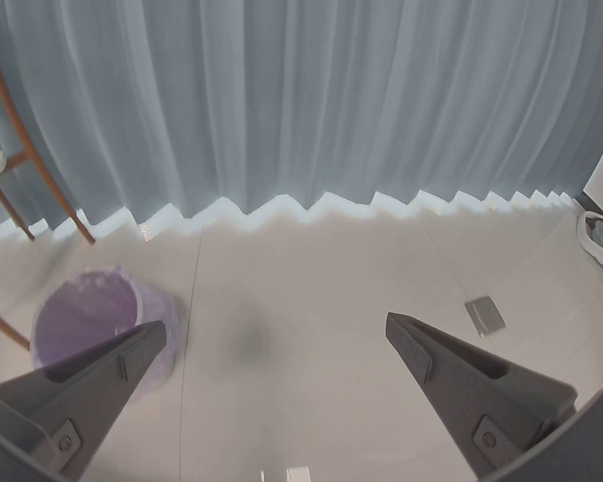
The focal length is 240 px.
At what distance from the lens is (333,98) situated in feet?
1.789

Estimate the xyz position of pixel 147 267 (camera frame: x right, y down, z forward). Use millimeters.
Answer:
(-461, 92, 640)

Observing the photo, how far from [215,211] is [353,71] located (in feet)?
2.084

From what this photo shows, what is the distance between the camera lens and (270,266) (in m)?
0.694

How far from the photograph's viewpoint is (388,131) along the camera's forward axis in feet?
2.084

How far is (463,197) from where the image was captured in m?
0.993

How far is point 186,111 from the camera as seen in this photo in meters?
0.518

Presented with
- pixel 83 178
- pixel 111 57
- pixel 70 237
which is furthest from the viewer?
pixel 70 237

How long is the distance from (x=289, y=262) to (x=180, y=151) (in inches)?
17.59

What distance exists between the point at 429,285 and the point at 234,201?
2.219 feet

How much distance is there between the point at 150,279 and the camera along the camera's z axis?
618 mm

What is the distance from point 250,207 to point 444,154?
0.700 m

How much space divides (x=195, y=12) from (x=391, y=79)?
0.521 metres

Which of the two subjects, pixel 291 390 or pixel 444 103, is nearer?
pixel 291 390

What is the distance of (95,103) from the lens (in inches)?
15.56

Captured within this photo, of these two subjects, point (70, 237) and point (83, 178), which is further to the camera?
point (70, 237)

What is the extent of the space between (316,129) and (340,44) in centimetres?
22.4

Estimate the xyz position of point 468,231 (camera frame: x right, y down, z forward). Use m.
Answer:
(0.660, -0.020, 0.851)

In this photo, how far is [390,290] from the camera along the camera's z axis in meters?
0.669

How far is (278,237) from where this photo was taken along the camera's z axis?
0.772 meters

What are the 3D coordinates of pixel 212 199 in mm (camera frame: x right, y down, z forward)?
(-308, -139, 779)

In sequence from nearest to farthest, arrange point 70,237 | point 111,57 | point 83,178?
point 111,57, point 83,178, point 70,237

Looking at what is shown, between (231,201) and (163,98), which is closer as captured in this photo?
(163,98)
